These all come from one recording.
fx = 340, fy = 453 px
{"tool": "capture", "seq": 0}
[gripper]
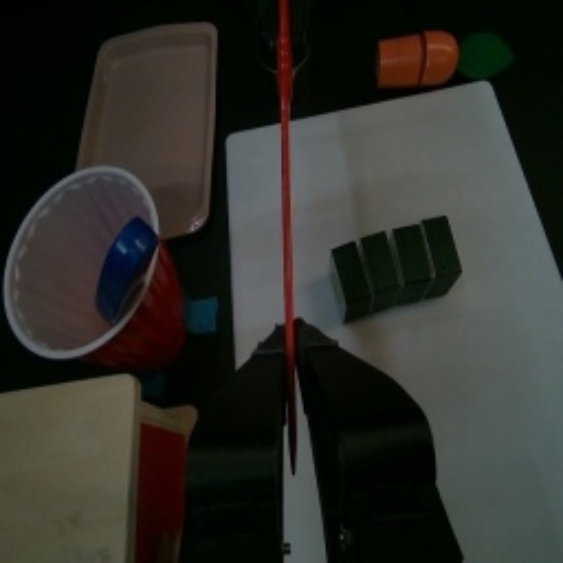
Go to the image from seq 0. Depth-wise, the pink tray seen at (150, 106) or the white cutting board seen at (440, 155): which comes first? white cutting board
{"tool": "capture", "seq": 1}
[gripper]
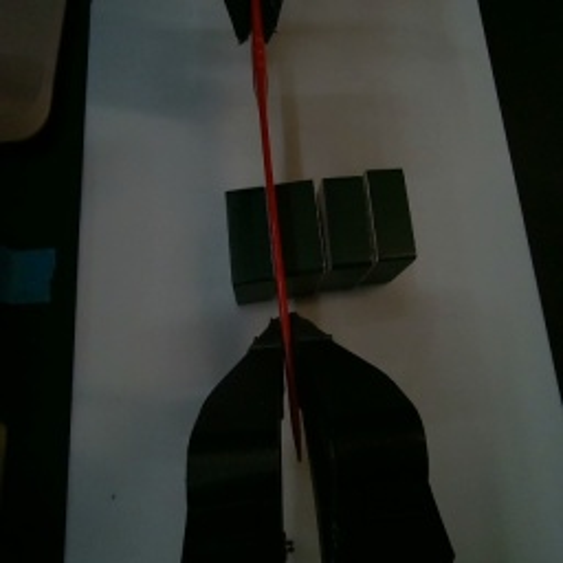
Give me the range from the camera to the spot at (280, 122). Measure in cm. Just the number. 20.4
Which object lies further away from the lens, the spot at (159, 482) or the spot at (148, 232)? spot at (148, 232)
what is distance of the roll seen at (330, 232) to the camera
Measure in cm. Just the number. 15.1
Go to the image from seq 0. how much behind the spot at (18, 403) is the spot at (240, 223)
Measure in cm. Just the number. 12.5
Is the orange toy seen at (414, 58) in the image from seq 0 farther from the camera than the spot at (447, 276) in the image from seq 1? Yes.
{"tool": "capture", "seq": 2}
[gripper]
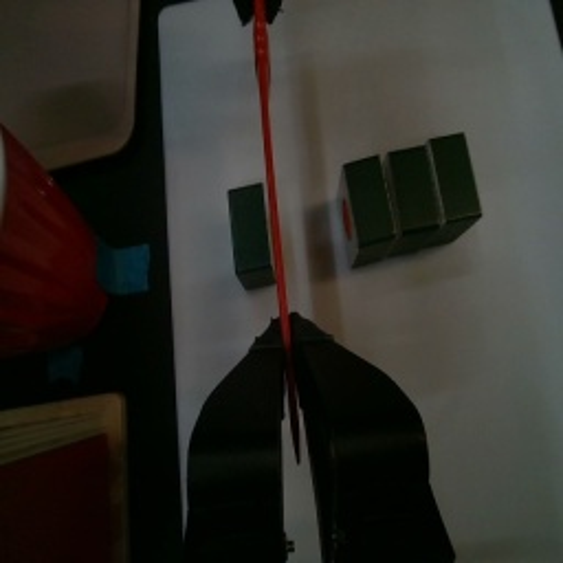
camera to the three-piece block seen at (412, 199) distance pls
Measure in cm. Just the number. 14.6
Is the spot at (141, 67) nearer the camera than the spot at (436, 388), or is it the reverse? spot at (436, 388)
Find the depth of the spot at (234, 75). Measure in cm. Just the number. 20.3
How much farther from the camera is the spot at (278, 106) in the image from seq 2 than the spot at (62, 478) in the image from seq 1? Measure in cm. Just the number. 4.0
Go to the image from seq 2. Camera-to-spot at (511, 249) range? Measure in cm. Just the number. 17.2
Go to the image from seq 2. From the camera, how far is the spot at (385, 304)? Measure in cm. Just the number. 17.3
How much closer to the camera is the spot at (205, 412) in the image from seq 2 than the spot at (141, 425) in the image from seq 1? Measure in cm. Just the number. 8.5
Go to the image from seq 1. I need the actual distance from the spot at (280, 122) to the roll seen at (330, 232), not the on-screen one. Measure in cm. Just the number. 8.1
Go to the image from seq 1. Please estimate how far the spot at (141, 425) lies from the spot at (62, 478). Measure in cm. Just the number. 3.9
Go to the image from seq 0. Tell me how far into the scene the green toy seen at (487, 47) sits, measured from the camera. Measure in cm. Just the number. 33.7
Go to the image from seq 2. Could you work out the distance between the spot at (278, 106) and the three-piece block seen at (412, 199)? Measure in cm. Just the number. 9.3
